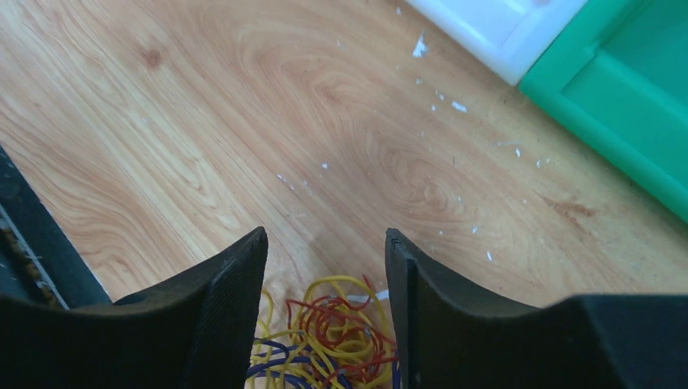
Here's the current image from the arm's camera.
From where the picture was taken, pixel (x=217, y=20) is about 22.8 centimetres away.
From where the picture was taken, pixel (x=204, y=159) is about 20.7 centimetres away.
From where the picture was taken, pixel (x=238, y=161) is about 20.3 centimetres away.
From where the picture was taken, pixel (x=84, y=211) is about 21.4 centimetres away.
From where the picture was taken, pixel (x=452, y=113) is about 18.7 centimetres away.
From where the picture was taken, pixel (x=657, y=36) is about 17.3 centimetres away.
